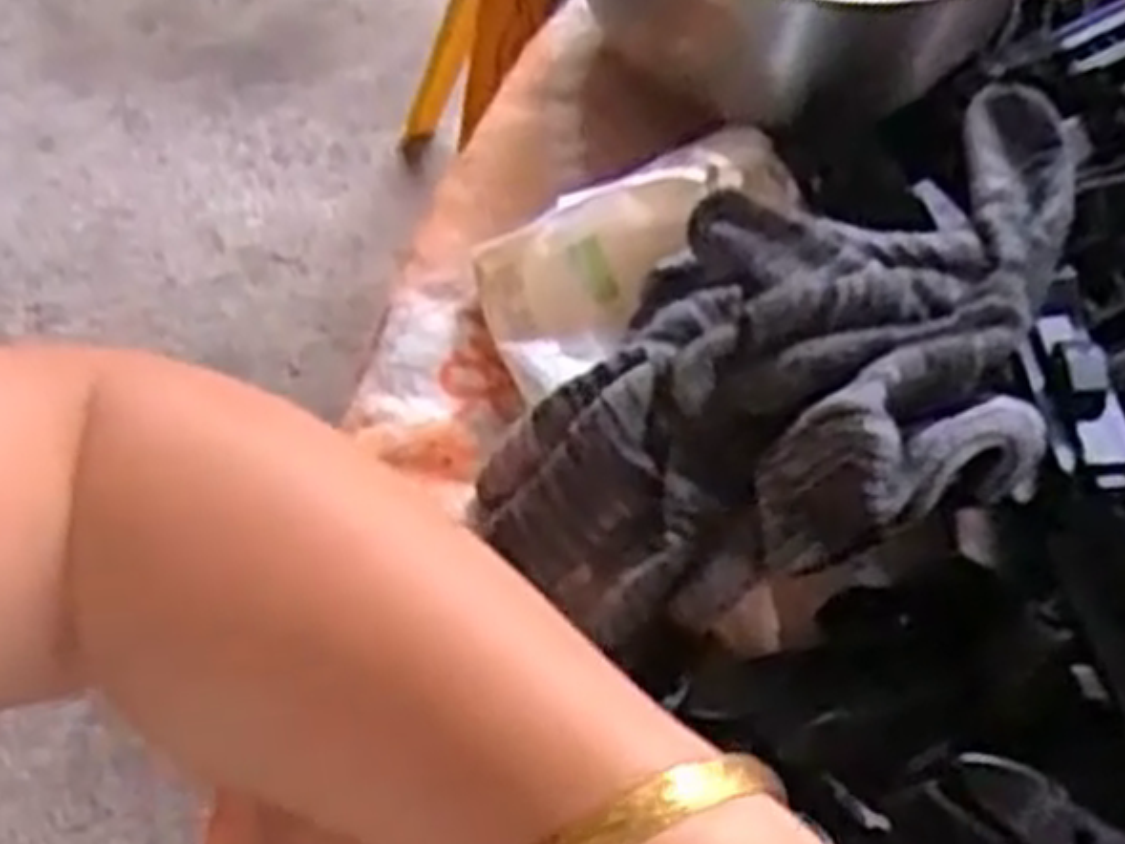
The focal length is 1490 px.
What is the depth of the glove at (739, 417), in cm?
35.9
